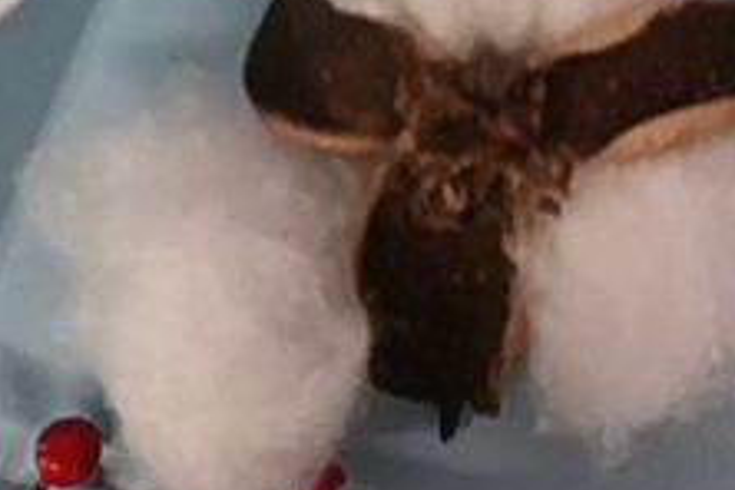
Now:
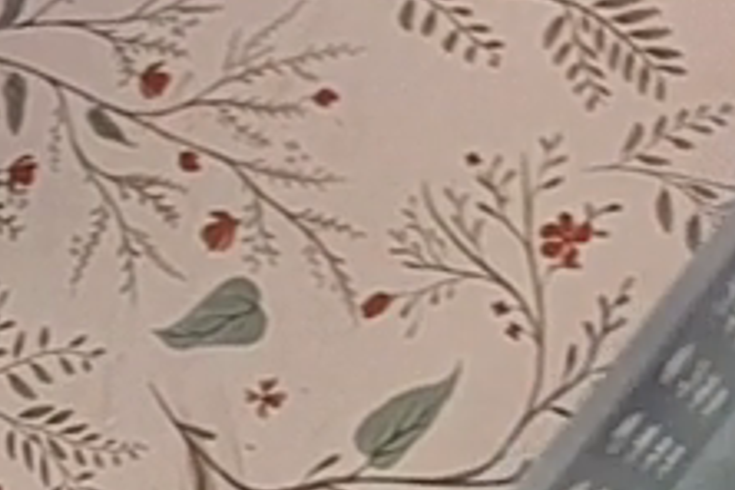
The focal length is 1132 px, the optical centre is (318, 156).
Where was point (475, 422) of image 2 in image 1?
out of view
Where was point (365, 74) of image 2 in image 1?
out of view
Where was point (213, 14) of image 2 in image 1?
out of view
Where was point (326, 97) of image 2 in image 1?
out of view
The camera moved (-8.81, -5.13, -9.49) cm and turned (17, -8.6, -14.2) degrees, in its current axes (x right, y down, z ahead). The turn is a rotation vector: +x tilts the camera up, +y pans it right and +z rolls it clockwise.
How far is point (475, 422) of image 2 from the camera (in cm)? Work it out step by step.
Match in image 1: out of view, so can't triangulate
Depth by eye ≈ 26.5 cm
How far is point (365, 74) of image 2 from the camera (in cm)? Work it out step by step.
Match in image 1: out of view, so can't triangulate
Depth by eye ≈ 31.0 cm
